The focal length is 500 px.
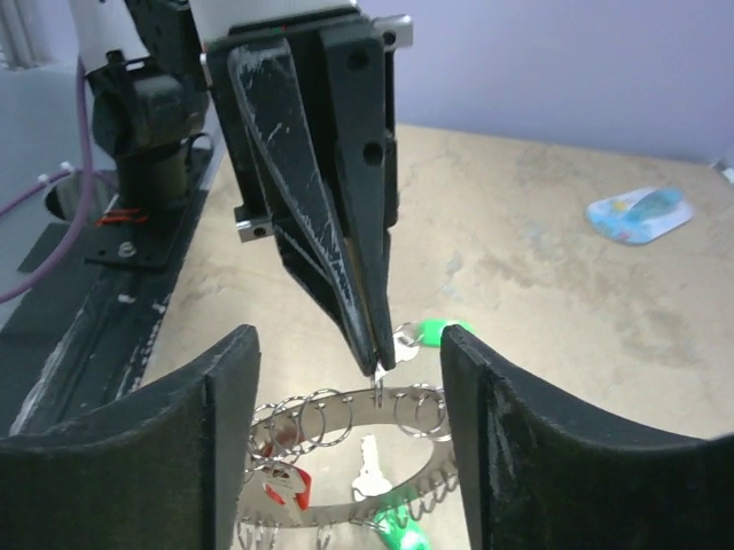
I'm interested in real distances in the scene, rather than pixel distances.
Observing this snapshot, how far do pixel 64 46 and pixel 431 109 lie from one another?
0.503 m

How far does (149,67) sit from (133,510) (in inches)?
15.68

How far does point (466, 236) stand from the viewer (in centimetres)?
53.8

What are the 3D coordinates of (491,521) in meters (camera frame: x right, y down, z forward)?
(0.024, 0.047, 0.095)

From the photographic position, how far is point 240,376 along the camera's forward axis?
12.0cm

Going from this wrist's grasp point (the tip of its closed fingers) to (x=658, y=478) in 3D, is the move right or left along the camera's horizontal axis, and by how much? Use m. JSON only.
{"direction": "right", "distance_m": 0.033}

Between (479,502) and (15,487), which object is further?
(479,502)

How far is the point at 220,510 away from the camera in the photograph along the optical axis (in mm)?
104

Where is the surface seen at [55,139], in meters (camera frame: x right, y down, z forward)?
(-0.345, -0.150, 0.541)

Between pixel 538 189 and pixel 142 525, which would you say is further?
pixel 538 189

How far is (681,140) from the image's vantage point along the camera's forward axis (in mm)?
772

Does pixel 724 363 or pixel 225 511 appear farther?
pixel 724 363

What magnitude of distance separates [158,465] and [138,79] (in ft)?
1.253

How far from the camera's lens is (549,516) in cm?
6.7

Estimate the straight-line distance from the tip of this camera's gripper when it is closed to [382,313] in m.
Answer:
0.038

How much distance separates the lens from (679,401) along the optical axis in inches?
16.47

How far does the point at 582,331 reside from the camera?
45.9 centimetres

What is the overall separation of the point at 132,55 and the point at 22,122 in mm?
281

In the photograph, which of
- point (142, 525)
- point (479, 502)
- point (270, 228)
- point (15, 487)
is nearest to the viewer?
point (15, 487)

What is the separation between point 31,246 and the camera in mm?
423

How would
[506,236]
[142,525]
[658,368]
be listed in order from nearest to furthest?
[142,525]
[658,368]
[506,236]

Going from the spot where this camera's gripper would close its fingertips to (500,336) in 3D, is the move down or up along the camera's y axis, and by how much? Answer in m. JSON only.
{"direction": "down", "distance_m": 0.037}

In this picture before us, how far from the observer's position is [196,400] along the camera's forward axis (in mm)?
89

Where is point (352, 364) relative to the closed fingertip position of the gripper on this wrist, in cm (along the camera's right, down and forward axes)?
(-0.7, 5.4, 24.6)

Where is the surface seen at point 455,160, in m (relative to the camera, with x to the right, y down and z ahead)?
(0.114, -0.147, 0.649)

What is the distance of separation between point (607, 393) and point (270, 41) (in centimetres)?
38.1

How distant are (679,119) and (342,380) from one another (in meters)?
0.681
